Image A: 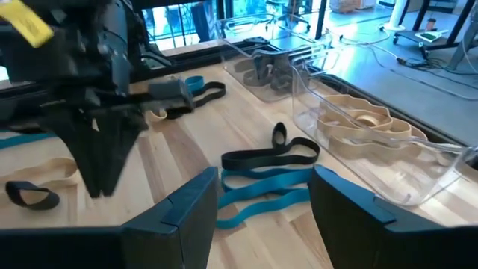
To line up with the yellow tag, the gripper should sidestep left.
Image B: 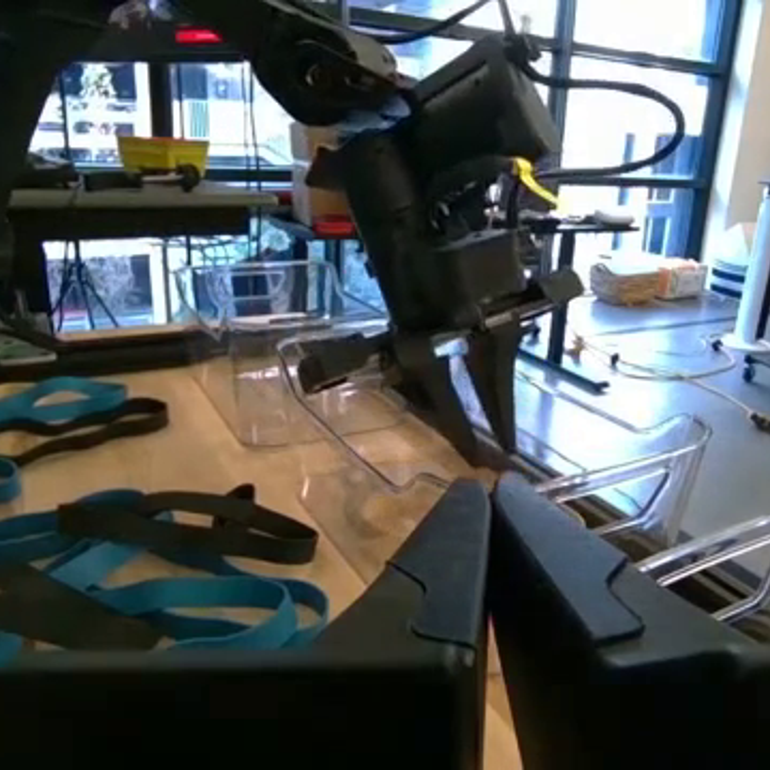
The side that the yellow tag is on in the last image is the right.
